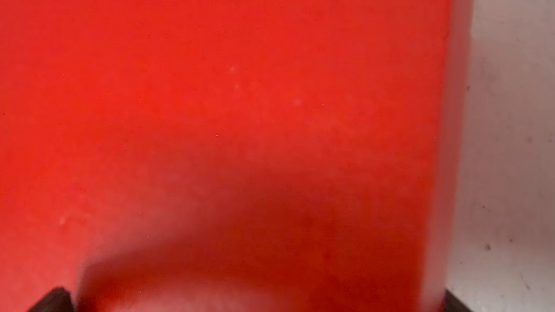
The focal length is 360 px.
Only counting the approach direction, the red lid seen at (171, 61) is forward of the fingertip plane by 2.3 cm.
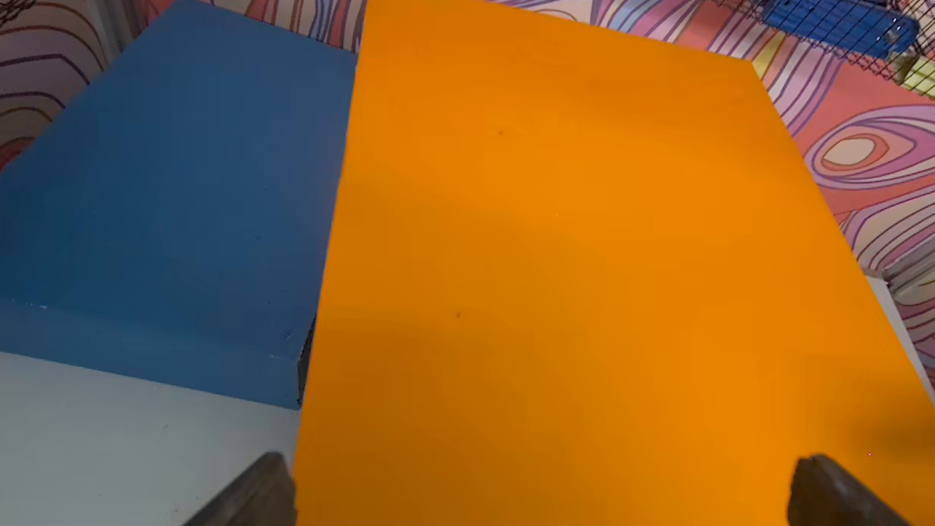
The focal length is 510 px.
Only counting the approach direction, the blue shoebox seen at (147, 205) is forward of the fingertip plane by 29.2 cm.
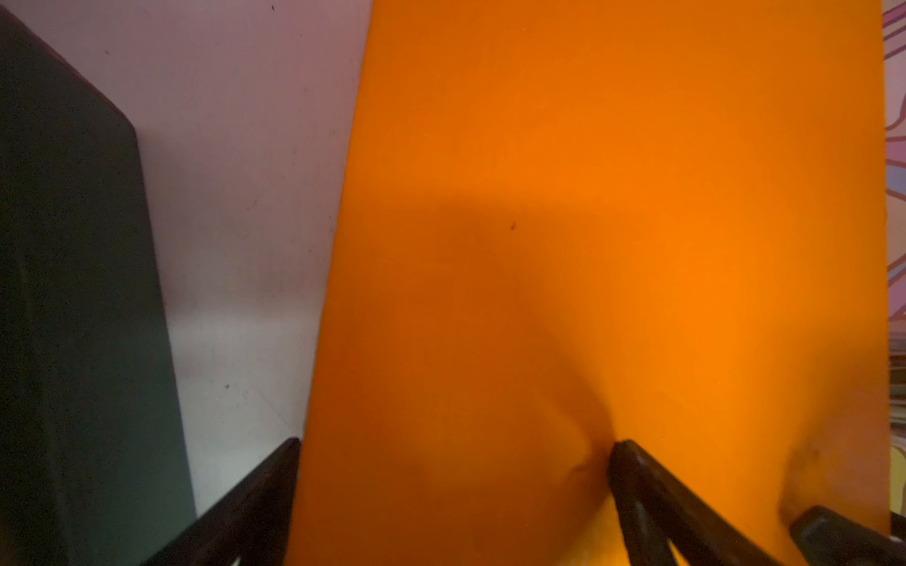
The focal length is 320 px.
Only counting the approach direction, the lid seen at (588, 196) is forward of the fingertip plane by 2.8 cm.
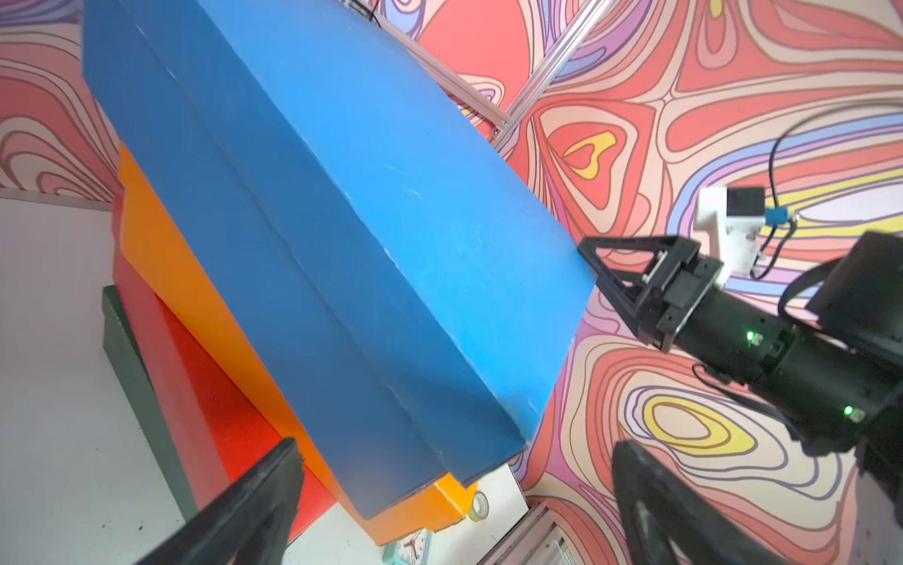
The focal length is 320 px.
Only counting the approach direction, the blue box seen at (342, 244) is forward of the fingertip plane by 4.5 cm.
